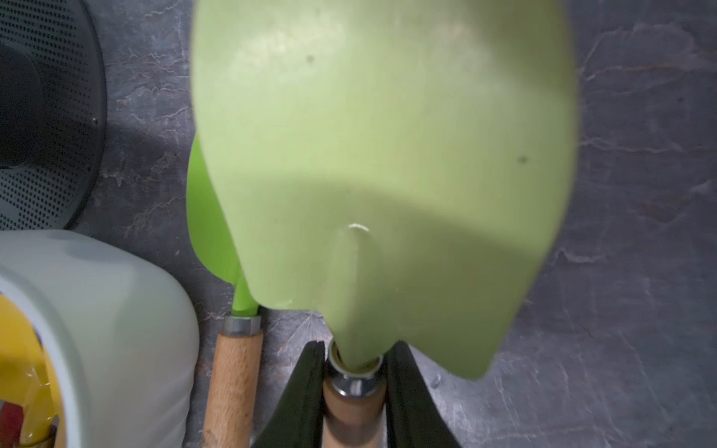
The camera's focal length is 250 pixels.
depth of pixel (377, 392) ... 7 cm
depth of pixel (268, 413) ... 14 cm
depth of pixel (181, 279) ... 16 cm
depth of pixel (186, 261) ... 15 cm
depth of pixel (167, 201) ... 16 cm
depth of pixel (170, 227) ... 16 cm
